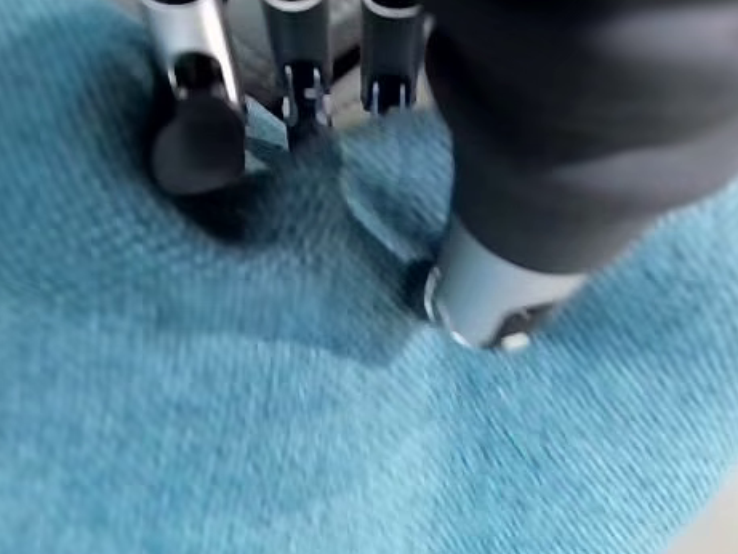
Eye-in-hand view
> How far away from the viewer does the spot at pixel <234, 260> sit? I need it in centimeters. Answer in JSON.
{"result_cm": 11.0}
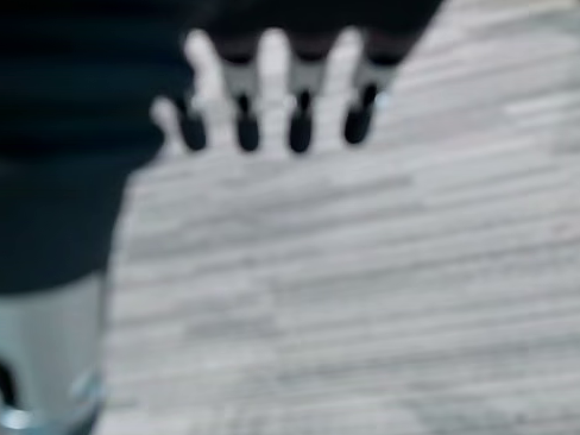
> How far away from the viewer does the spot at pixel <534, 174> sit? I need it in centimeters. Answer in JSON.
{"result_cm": 55.4}
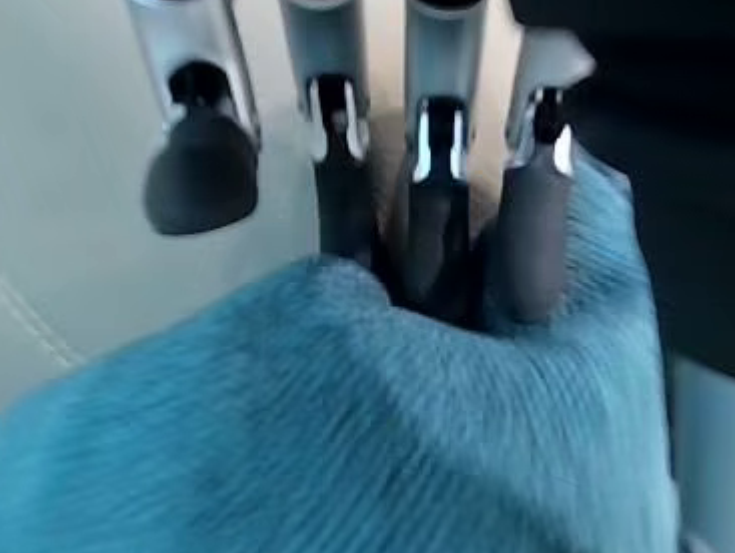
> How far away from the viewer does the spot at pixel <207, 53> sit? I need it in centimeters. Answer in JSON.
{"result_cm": 11.4}
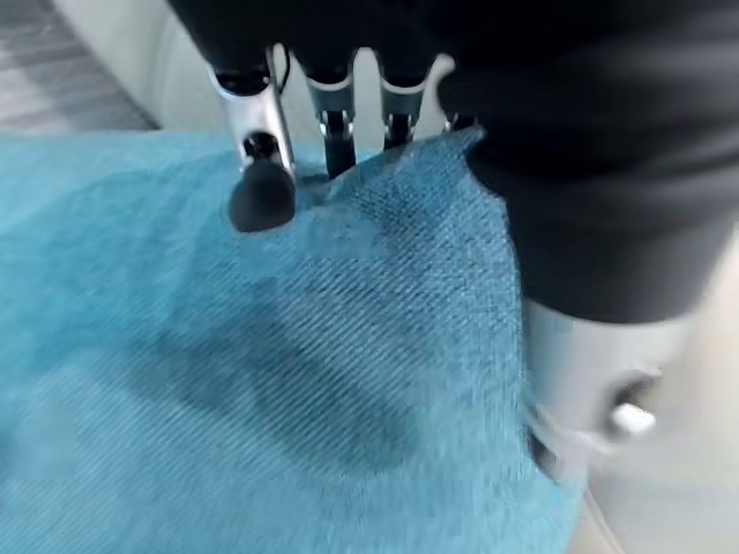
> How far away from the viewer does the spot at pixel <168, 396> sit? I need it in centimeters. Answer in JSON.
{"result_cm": 12.8}
